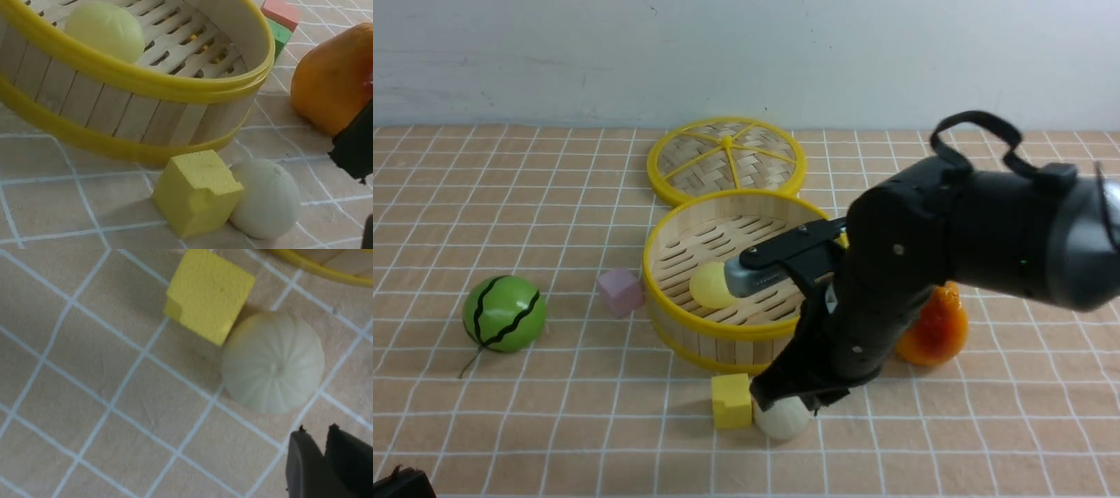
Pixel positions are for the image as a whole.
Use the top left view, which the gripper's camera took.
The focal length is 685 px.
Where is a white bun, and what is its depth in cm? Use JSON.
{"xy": [267, 198], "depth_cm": 40.0}
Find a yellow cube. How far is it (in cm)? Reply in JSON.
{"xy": [197, 191], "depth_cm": 38.9}
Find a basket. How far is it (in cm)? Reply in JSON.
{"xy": [122, 73], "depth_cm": 40.1}
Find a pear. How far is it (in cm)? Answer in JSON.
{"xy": [339, 75], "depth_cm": 52.4}
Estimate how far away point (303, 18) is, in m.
0.748
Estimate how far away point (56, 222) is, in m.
0.373
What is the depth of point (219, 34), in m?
0.564
